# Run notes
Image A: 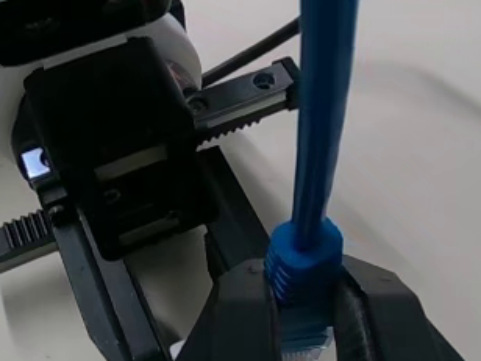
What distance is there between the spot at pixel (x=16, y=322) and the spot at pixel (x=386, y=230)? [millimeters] about 125 mm
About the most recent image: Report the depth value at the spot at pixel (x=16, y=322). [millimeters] about 192 mm
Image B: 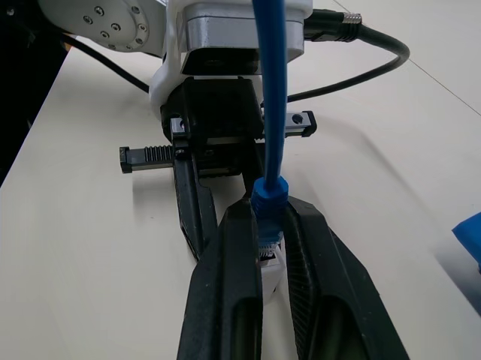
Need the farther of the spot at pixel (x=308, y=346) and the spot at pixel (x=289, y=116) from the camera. the spot at pixel (x=289, y=116)
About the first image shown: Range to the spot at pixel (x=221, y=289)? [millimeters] about 80 mm
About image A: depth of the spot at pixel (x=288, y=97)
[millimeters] about 161 mm
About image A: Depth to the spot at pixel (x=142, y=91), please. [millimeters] about 143 mm
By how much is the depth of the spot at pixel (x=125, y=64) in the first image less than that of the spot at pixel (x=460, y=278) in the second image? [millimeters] 29 mm
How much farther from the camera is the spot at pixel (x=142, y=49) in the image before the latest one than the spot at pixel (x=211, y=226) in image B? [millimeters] 23 mm
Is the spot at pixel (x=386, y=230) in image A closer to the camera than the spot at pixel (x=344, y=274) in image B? no
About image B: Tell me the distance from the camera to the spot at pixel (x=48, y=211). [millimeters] about 174 mm
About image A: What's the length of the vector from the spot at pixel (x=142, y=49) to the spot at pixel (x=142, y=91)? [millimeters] about 11 mm
